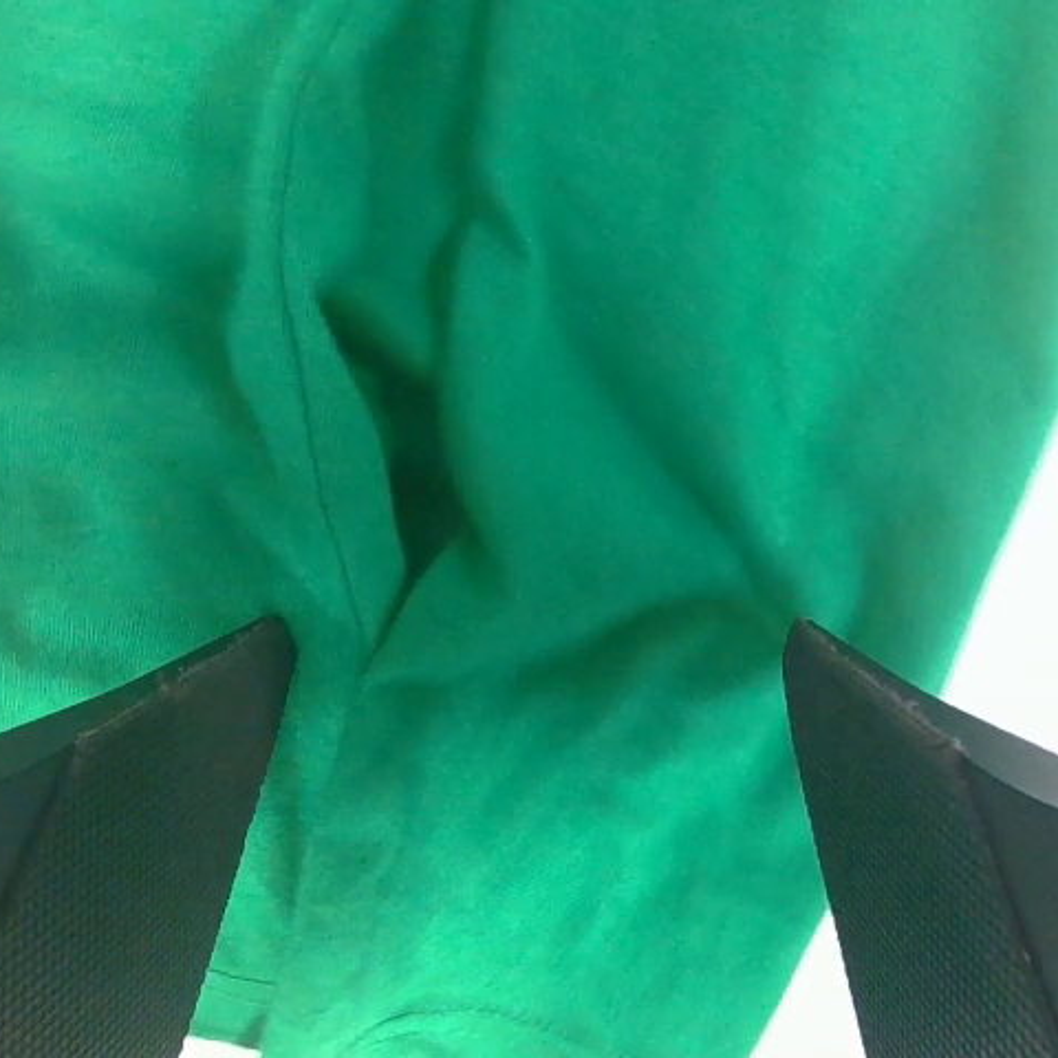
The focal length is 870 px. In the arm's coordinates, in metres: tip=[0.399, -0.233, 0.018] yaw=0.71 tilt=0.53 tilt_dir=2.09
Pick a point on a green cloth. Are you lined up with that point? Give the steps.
Green cloth: pixel (530, 347)
Going straight down, the gripper lands at: (531, 633)
Offset right in the picture ≈ 0.001 m
Offset up in the picture ≈ 0.050 m
Picture right, in the arm's axes = (cos(yaw), sin(yaw)) = (cos(0.71), sin(0.71)) = (0.758, 0.652)
Picture up, in the arm's axes = (-sin(yaw), cos(yaw)) = (-0.652, 0.758)
Move = offset right * picture right + offset up * picture up = 0.001 * (0.758, 0.652) + 0.050 * (-0.652, 0.758) = (-0.032, 0.039) m
Target = tip + move = (0.399, -0.233) + (-0.032, 0.039) = (0.367, -0.194) m
Length of the move = sqrt((-0.032)^2 + 0.039^2) = 0.050 m
Lined up (within 0.02 m)? 0.050 >= 0.02, so no
